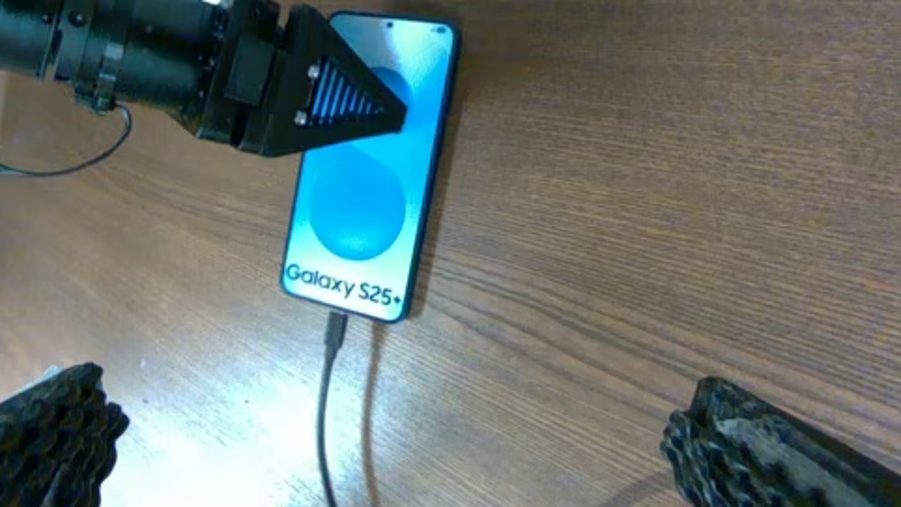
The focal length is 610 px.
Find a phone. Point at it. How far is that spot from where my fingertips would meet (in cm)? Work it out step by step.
Where the fingertips would meet: pixel (400, 402), depth ≈ 9.5 cm
Phone: pixel (363, 193), depth ≈ 32.8 cm
Forward = object depth - fingertip depth = 32.8 - 9.5 = 23.3 cm
Right of the fingertips ≈ -2.1 cm
Down from the fingertips ≈ -2.7 cm
Distance = √(forward² + right² + down²) = √(23.3² + (-2.1)² + (-2.7)²) = 23.5 cm
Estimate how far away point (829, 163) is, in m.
0.208
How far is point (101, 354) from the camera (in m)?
0.540
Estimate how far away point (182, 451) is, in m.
0.441
